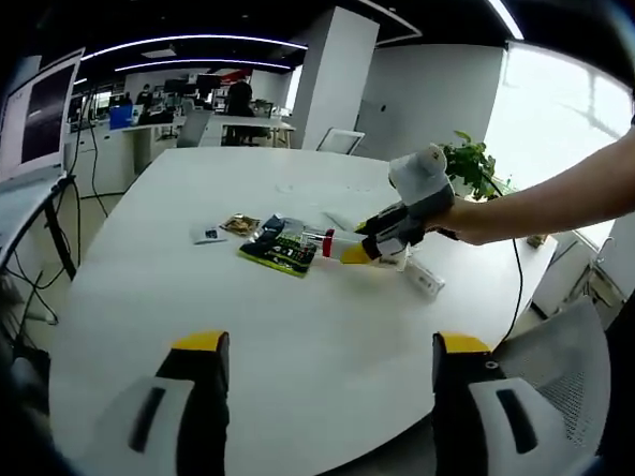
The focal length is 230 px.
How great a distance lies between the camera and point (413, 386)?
0.657 feet

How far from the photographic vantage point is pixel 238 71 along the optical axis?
4726 millimetres

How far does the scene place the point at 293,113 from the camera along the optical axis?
9.708 ft

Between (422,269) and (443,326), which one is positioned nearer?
(443,326)

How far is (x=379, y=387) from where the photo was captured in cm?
19.9

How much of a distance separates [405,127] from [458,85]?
1044 millimetres

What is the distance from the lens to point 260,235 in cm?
40.5

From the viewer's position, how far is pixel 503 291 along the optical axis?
1.241ft

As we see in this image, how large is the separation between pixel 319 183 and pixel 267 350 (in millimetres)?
578

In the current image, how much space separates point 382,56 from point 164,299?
171.85 inches

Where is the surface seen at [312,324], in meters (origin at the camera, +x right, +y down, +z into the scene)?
(-0.007, 0.106, 0.266)

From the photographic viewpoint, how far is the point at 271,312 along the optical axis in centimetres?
27.0

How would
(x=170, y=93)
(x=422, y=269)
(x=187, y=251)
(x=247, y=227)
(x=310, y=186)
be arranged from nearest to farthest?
(x=187, y=251) → (x=422, y=269) → (x=247, y=227) → (x=310, y=186) → (x=170, y=93)

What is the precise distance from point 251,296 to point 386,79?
3.933 metres

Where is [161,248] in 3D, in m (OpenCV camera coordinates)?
(-0.267, 0.018, 0.320)

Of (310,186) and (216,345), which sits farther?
(310,186)

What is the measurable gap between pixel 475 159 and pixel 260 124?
223.5cm

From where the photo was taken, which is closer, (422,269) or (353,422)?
(353,422)

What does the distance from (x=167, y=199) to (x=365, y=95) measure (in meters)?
3.969

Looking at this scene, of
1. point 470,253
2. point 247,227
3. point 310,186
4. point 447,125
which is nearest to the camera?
point 247,227

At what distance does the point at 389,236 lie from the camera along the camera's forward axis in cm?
28.4

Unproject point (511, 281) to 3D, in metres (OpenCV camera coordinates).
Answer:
(0.497, 0.117, 0.418)

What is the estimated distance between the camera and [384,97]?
3.024 meters
